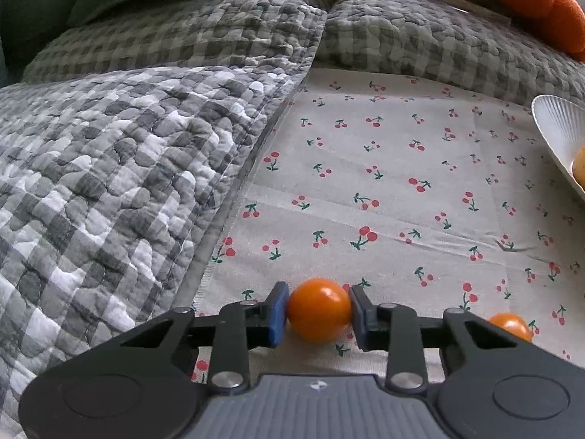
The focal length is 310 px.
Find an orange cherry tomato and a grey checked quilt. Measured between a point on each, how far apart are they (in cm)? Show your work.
Orange cherry tomato: at (319, 309), depth ~ 12.7 cm
Grey checked quilt: at (121, 159), depth ~ 14.8 cm
Offset in the image plane ~ 13.6 cm
Depth offset = 14.8 - 12.7 = 2.1 cm
Distance = sqrt(offset in the image plane**2 + depth offset**2) = sqrt(13.6**2 + 2.1**2) = 13.8 cm
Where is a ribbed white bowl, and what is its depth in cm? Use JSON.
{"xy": [566, 126], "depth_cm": 25.4}
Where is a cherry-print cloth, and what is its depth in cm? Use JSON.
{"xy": [428, 194], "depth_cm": 21.5}
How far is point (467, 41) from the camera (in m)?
0.279
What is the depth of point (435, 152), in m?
0.242
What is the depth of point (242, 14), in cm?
26.1
